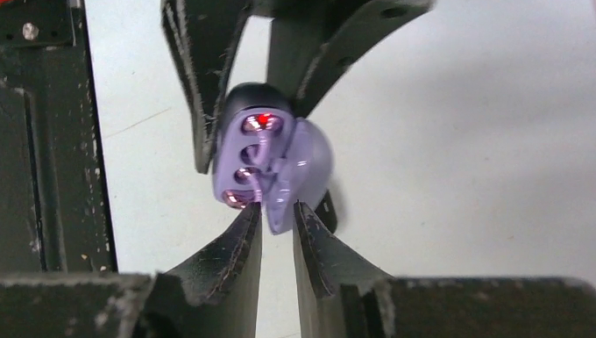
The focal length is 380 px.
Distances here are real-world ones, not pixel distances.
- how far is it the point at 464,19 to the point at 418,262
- My estimate is 328 mm.
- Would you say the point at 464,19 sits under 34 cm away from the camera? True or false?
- False.
